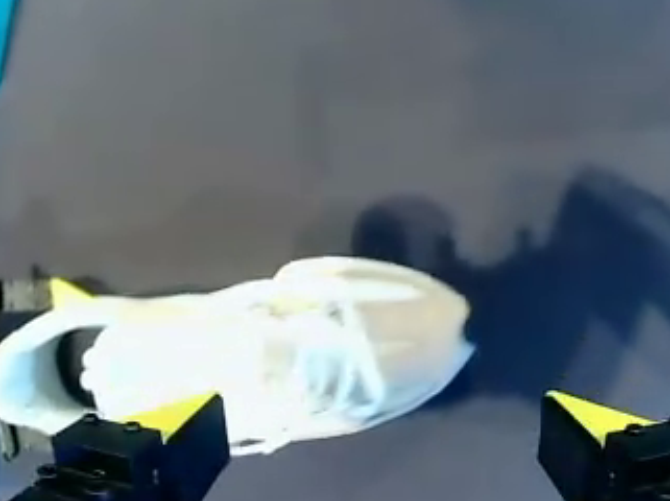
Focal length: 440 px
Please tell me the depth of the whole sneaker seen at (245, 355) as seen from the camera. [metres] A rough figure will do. 0.20 m
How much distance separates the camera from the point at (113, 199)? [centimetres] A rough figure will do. 30 cm
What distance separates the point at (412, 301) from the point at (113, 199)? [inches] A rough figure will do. 9 in
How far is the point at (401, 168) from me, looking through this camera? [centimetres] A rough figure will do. 29 cm
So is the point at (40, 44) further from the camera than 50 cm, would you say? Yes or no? no
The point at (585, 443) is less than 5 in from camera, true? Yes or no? yes
